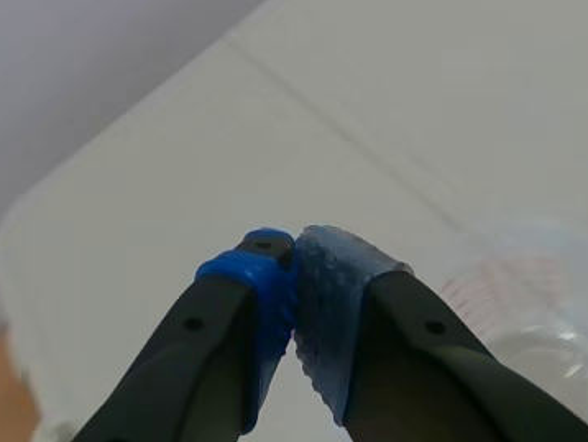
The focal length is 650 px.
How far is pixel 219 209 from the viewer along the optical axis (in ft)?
1.484

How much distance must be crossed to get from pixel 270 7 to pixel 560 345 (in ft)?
1.222

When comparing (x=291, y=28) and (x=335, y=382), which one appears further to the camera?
(x=291, y=28)

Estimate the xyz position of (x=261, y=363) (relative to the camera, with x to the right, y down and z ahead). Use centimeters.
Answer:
(-0.6, 2.5, 11.1)

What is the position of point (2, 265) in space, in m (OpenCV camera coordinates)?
(-0.233, 0.035, 0.496)

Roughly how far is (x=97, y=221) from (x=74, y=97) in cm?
22.7

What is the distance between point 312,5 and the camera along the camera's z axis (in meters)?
0.541

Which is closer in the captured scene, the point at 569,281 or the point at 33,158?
the point at 569,281

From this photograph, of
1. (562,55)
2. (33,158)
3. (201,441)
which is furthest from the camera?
(33,158)

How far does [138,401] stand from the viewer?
75 millimetres

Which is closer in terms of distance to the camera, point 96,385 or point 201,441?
point 201,441

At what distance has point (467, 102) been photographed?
430 millimetres

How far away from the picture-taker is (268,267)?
111 millimetres

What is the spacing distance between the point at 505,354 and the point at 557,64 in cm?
19.8

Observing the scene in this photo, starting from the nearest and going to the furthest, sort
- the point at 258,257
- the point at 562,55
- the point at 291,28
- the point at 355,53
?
the point at 258,257
the point at 562,55
the point at 355,53
the point at 291,28

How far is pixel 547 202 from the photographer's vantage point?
37.1 cm

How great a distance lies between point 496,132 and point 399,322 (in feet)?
1.124

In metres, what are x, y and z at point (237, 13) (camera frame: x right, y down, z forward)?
(-0.064, -0.229, 0.716)

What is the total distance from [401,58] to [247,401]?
402 mm

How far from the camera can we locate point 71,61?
0.635m

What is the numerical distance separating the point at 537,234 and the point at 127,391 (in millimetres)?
324

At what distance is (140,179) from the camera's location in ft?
1.633

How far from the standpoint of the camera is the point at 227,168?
47.2 cm
